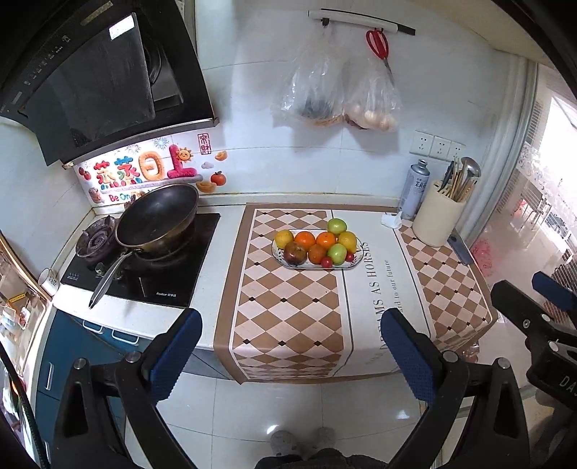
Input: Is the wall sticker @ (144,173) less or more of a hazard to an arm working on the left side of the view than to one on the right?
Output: more
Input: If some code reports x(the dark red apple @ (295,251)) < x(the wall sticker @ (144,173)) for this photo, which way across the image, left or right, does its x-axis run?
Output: left
